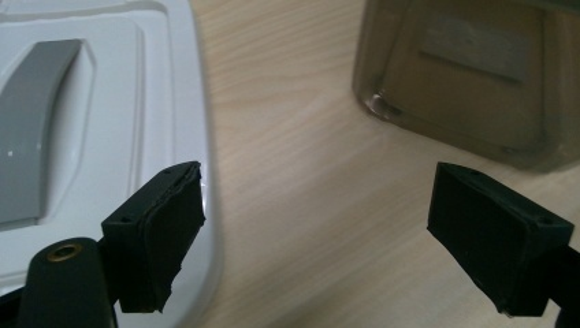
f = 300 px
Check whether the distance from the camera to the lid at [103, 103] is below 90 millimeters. no
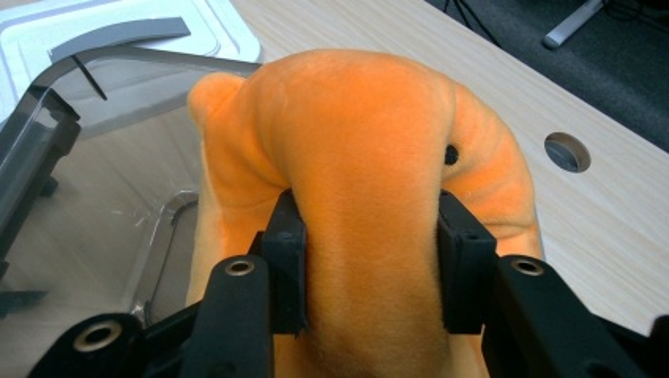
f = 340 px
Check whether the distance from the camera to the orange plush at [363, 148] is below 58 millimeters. no
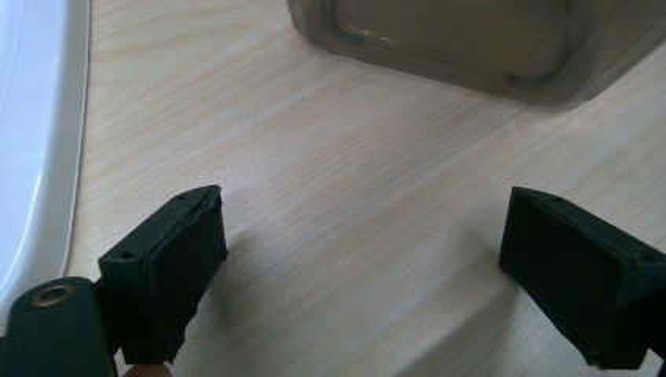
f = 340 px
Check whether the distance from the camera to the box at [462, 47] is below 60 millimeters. no
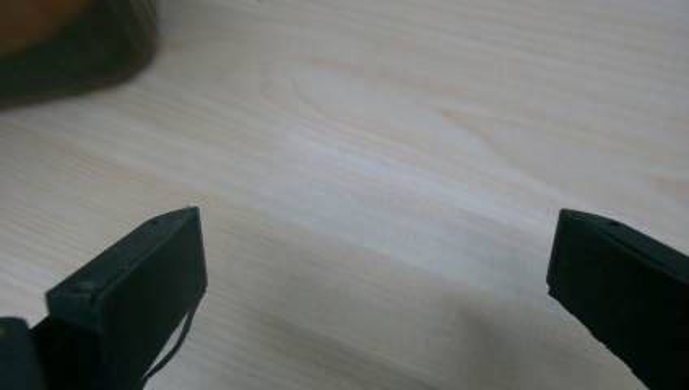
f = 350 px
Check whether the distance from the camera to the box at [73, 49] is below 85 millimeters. no
